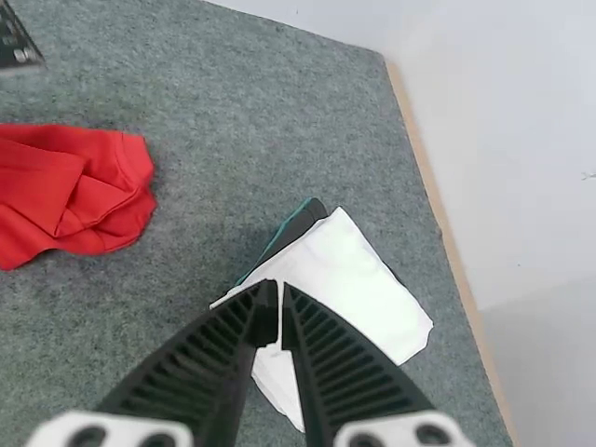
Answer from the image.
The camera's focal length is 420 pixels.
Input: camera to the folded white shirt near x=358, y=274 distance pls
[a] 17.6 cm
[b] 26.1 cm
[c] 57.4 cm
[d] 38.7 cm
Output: d
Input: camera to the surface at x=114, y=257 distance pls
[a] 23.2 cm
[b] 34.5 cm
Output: b
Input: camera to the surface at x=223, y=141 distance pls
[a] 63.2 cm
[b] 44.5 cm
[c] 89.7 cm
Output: b
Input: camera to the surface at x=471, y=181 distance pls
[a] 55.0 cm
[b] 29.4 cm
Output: a
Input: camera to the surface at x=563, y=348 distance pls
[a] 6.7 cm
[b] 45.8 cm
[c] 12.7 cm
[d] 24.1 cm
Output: b
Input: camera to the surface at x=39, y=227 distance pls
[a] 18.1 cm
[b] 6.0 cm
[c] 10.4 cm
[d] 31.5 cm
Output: d
